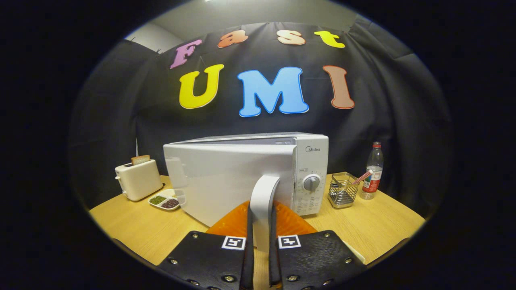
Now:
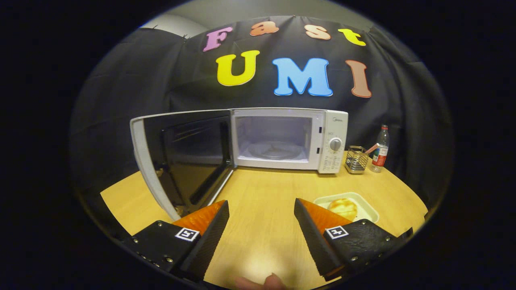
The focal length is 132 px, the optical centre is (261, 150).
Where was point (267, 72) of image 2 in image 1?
[232, 89]
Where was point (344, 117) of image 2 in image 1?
[322, 143]
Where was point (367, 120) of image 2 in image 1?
[351, 136]
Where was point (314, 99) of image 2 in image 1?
[286, 117]
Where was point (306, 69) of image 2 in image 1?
[276, 81]
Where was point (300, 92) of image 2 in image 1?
[270, 110]
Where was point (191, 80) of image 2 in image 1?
[156, 102]
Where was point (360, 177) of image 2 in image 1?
[349, 210]
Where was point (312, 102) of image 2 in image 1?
[284, 121]
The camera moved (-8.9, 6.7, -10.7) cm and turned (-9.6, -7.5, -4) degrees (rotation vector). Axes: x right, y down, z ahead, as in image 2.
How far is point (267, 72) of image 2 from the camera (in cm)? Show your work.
Match in image 1: (232, 89)
Lens distortion: too large to triangulate
Depth ~ 65.9 cm
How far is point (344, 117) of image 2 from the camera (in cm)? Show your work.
Match in image 1: (322, 143)
Lens distortion: too large to triangulate
Depth ~ 33.5 cm
